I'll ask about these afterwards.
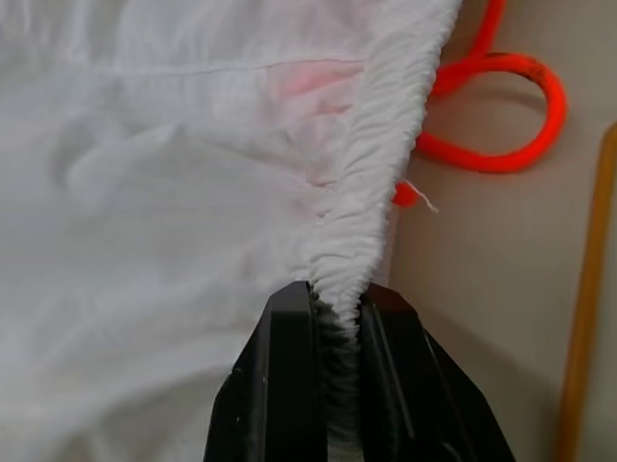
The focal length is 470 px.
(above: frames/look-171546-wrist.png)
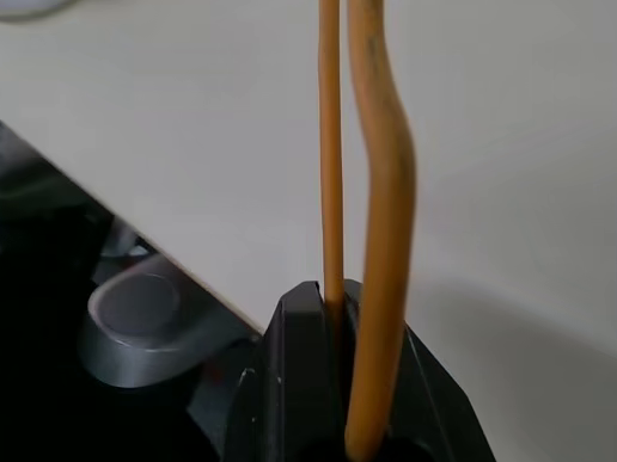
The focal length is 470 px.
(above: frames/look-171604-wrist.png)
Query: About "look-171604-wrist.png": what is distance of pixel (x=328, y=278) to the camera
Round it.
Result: 3 inches.
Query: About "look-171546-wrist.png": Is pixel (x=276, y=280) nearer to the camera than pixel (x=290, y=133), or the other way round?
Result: Pixel (x=276, y=280).
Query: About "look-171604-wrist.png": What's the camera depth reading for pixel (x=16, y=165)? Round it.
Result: 16 inches.
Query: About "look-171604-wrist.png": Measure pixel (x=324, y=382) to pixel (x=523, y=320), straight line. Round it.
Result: 3 inches.
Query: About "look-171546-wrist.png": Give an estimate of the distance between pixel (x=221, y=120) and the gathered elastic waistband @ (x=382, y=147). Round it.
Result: 2 inches.
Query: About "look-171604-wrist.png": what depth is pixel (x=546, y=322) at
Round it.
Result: 5 inches.
